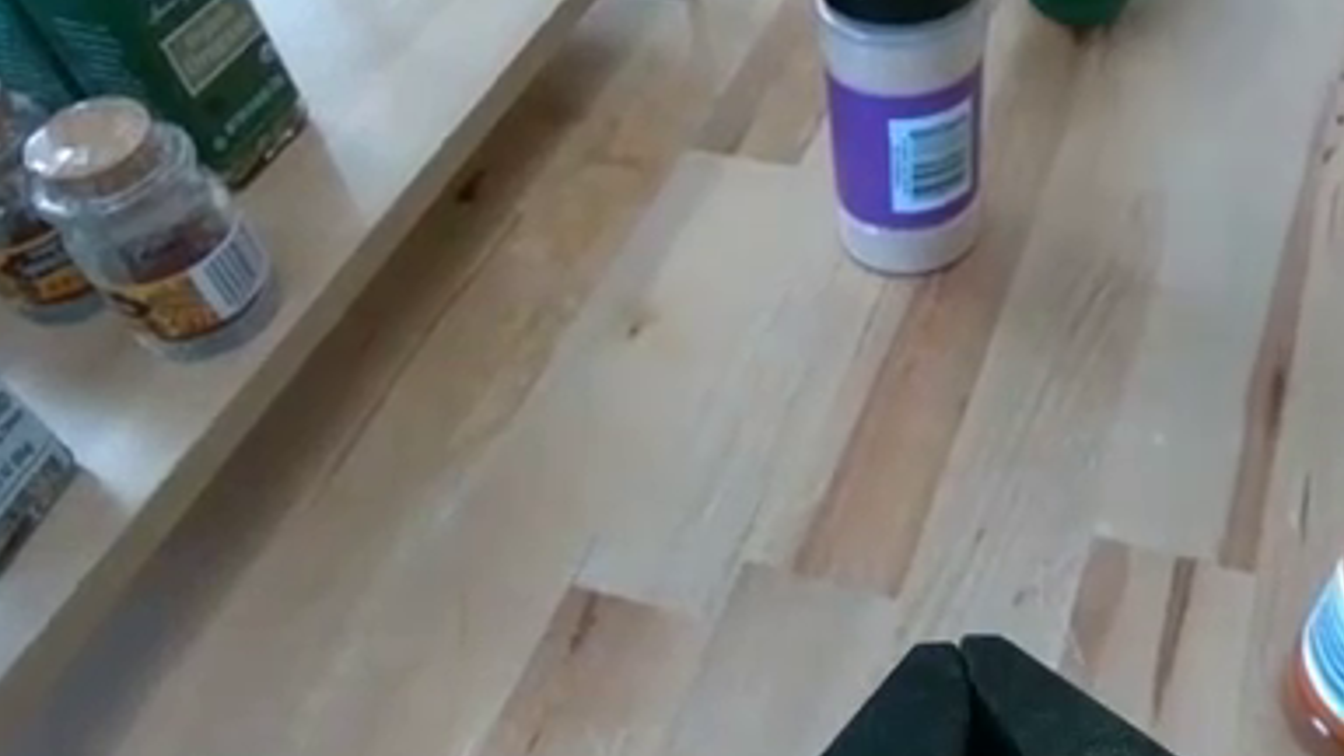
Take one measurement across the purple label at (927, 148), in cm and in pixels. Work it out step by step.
Actual size ≈ 4.3 cm
Edges: (836, 155), (979, 145)
Size in pixels = sqrt((979 - 836)^2 + (155 - 145)^2) = 143 px
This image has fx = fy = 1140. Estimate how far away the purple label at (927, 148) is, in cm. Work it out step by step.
Depth = focal length * actual size / size in pixels = 1140 * 4.3 / 143 = 34.3 cm
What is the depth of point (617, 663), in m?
0.30
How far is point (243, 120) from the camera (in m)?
0.35
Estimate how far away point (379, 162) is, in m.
0.36
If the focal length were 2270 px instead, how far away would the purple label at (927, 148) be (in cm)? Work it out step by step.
Depth = focal length * actual size / size in pixels = 2270 * 4.3 / 143 = 68.3 cm
